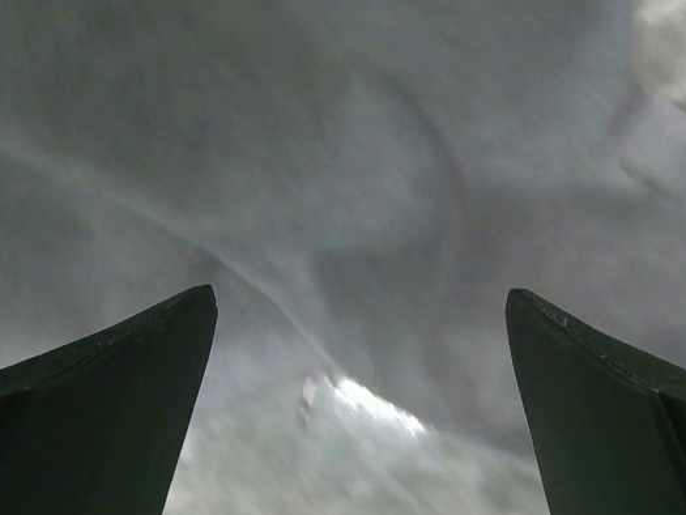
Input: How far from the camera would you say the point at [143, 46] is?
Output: 11.2 inches
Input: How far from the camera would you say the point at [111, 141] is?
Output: 11.3 inches
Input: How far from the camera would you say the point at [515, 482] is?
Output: 7.8 inches
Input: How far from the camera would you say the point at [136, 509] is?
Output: 4.2 inches
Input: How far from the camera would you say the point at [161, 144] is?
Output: 10.8 inches
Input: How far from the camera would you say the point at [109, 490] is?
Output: 3.8 inches
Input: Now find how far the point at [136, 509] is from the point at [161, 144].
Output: 8.2 inches
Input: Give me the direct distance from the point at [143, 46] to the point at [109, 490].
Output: 10.0 inches
